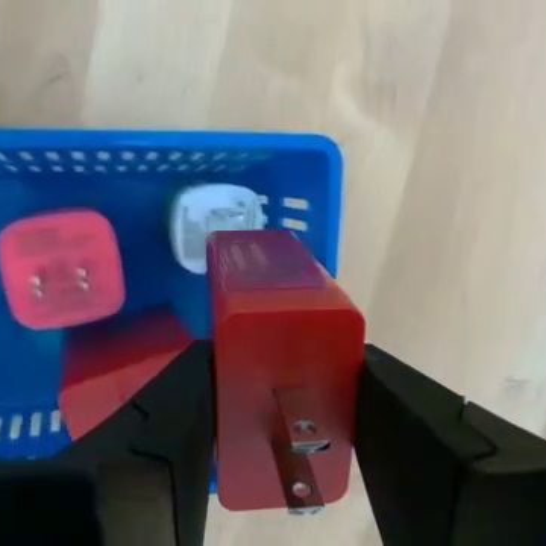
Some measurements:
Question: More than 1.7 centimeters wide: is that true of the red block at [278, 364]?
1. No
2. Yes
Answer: 2. Yes

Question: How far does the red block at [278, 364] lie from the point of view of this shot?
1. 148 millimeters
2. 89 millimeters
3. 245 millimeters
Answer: 2. 89 millimeters

